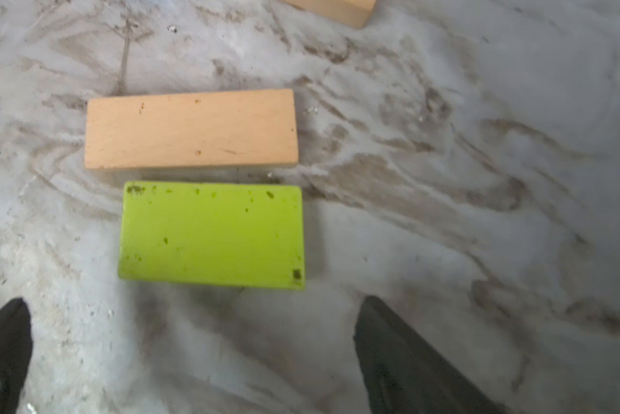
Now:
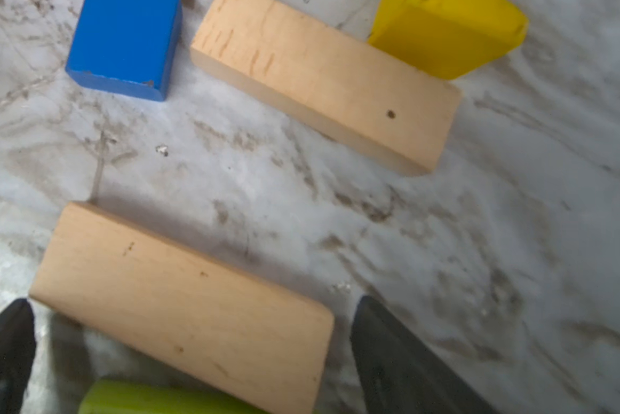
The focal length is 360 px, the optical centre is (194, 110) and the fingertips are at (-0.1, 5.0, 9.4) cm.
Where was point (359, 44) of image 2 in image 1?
out of view
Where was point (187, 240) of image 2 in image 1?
[193, 88]
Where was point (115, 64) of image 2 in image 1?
out of view
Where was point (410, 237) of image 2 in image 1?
[362, 72]
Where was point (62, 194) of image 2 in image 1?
[100, 65]
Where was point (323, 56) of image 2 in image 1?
out of view
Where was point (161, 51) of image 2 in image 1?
out of view
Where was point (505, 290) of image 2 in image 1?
[437, 102]
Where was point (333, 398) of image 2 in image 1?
[307, 184]
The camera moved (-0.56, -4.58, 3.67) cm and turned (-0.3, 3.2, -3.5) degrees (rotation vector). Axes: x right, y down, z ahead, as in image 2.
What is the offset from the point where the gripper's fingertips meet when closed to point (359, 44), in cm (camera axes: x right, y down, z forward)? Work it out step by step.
In image 1: out of view, so can't triangulate
Depth: about 10.5 cm
Right of the camera = (x - centre x) * depth / focal length = (359 - 194) * 10.5 / 360 = 4.8 cm
Down from the camera = (y - centre y) * depth / focal length = (44 - 110) * 10.5 / 360 = -1.9 cm
Offset = (right, down, depth) - fingertips = (4.8, -1.9, 10.5) - (-0.1, 5.0, 9.4) = (4.9, -6.9, 1.1) cm
Would closing now pinch that exact spot? no
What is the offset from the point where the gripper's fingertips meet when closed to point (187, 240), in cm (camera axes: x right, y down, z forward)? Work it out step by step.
In image 1: (193, 88)
Lens distortion: small
With the camera's turn undone = (193, 88) rotated by (0.3, -3.2, 3.5) degrees = (174, 85)
Disparity in y = 85 - 240 = -155 px
Pixels from centre = 85 - 110 = -25 px
Depth = (focal length * move down - pixels from centre * move ahead) / disparity = (360 * (-4.58) - (-25) * 3.67) / (-155) = (-1648.8 - (-91.75)) / (-155) = -1557.05 / (-155) = 10.0 cm
Right of the camera: about -0.2 cm
Down from the camera: about 3.4 cm
Offset = (right, down, depth) - fingertips = (-0.2, 3.4, 10.0) - (-0.1, 5.0, 9.4) = (-0.1, -1.6, 0.6) cm
Would closing now pinch that exact spot? maybe
